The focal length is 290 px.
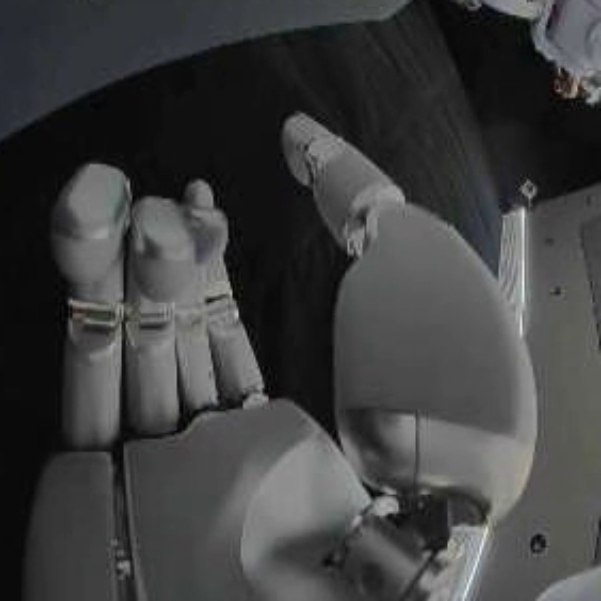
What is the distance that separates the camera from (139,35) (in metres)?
0.182

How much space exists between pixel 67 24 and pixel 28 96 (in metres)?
0.067

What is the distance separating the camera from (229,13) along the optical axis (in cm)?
24.7

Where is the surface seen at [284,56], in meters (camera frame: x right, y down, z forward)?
(-0.037, -0.589, 0.735)

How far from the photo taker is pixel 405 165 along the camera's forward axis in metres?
1.221

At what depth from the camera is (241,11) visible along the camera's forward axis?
257 mm

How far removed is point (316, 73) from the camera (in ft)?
2.723

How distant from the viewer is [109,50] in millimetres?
170

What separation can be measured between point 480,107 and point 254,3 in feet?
10.297

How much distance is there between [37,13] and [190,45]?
0.643 feet

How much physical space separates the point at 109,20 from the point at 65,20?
0.041m

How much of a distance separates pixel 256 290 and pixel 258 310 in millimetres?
37

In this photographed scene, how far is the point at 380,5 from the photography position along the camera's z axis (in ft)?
1.721

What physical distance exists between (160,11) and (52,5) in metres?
0.105

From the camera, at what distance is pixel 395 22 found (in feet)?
4.256

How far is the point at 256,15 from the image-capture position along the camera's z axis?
11.35 inches

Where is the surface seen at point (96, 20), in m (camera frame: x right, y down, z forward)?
(-0.149, -0.161, 0.132)

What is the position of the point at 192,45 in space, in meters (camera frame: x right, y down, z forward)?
(-0.121, -0.232, 0.258)
